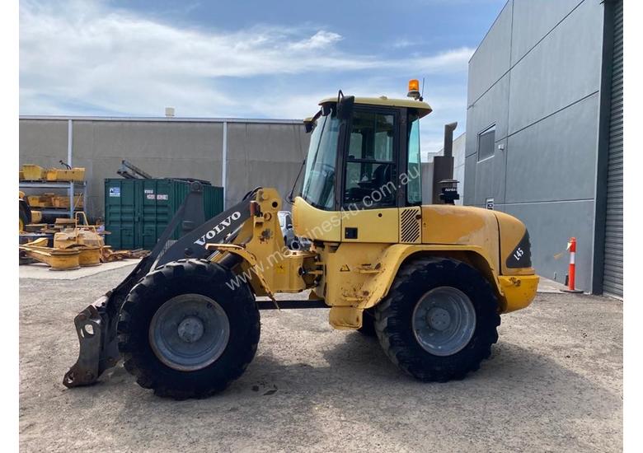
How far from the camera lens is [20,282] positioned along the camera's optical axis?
1025 centimetres

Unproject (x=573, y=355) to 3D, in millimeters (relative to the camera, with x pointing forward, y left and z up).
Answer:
(5852, -3210, -1644)

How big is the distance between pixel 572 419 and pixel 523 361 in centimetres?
151

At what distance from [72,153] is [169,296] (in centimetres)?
2104

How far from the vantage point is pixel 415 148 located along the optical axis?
511cm

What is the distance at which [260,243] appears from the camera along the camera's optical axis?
4910 millimetres

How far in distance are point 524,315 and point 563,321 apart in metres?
0.63

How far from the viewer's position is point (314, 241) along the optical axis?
17.3 ft

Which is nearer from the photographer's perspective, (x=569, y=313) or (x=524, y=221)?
(x=569, y=313)

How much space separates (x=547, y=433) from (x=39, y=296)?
8.86 metres

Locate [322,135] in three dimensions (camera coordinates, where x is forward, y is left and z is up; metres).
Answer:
(5.11, -0.01, 1.01)

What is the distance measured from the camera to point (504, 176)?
14938 millimetres

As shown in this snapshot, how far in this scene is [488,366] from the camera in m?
5.34

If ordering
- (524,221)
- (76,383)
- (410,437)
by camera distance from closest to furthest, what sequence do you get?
(410,437)
(76,383)
(524,221)

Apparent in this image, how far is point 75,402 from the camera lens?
4215mm

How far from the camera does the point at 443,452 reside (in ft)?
11.4

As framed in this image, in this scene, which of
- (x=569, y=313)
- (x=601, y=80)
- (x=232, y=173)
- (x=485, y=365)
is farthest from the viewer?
(x=232, y=173)

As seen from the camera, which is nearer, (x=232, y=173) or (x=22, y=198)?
(x=22, y=198)

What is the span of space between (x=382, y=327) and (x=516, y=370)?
1812 millimetres

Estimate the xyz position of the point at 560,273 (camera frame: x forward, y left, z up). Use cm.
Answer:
(1110, -577, -115)

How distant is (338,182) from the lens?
485 cm

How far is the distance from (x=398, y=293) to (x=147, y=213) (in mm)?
14423

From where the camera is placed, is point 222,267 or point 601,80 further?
point 601,80
